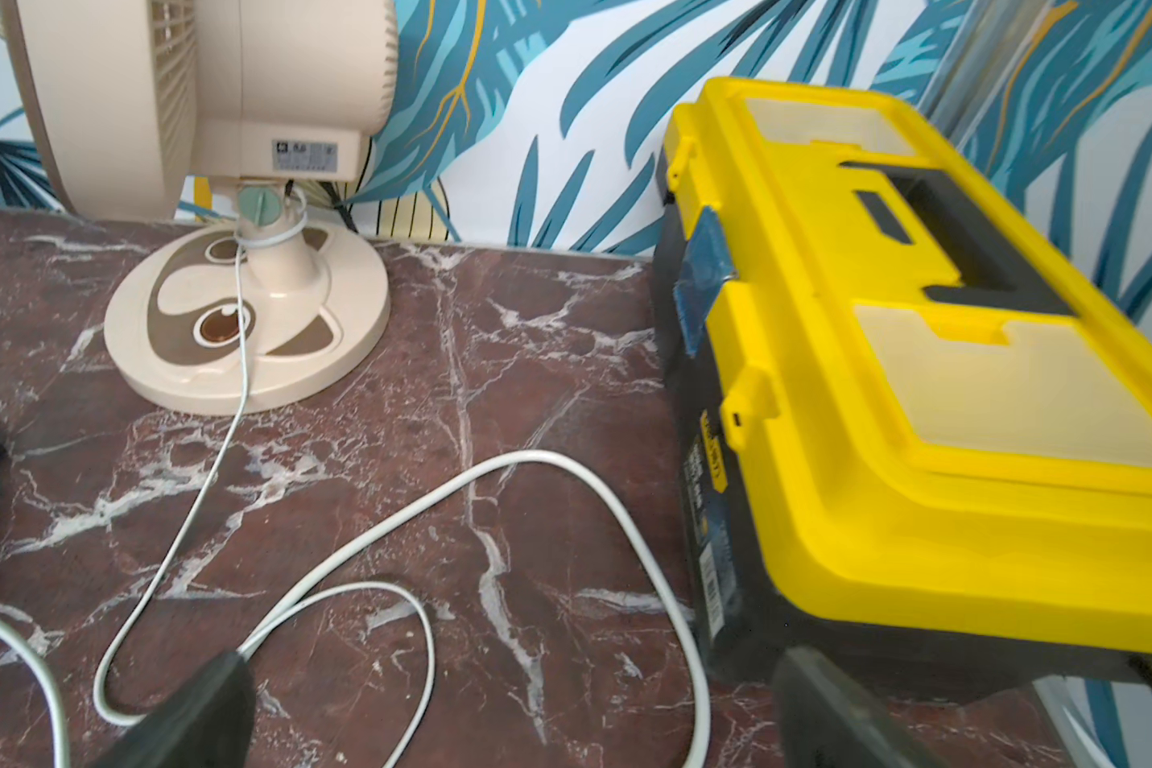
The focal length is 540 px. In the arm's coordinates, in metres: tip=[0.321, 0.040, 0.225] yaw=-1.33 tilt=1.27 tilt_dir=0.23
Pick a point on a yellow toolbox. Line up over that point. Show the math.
Yellow toolbox: pixel (923, 359)
Spot straight below the gripper: below the image
Error right in the image ≈ 0.159 m
Error up in the image ≈ 0.122 m
Image right, in the arm's axes = (cos(yaw), sin(yaw)) = (cos(-1.33), sin(-1.33)) = (0.238, -0.971)
Image up, in the arm's axes = (-sin(yaw), cos(yaw)) = (0.971, 0.238)
Move = error right * image right + error up * image up = 0.159 * (0.238, -0.971) + 0.122 * (0.971, 0.238) = (0.156, -0.125) m
New position = tip + move = (0.321, 0.040) + (0.156, -0.125) = (0.477, -0.085) m
Distance to move = sqrt(0.156^2 + (-0.125)^2) = 0.200 m
Lined up to begin with (within 0.02 m)? 0.200 >= 0.02, so no
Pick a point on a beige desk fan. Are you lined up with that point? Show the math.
Beige desk fan: pixel (189, 59)
Spot straight below the gripper: below the image
Error right in the image ≈ -0.168 m
Error up in the image ≈ 0.264 m
Image right, in the arm's axes = (cos(yaw), sin(yaw)) = (cos(-1.33), sin(-1.33)) = (0.238, -0.971)
Image up, in the arm's axes = (-sin(yaw), cos(yaw)) = (0.971, 0.238)
Move = error right * image right + error up * image up = -0.168 * (0.238, -0.971) + 0.264 * (0.971, 0.238) = (0.216, 0.226) m
New position = tip + move = (0.321, 0.040) + (0.216, 0.226) = (0.537, 0.266) m
Distance to move = sqrt(0.216^2 + 0.226^2) = 0.313 m
Lined up (within 0.02 m)? 0.313 >= 0.02, so no
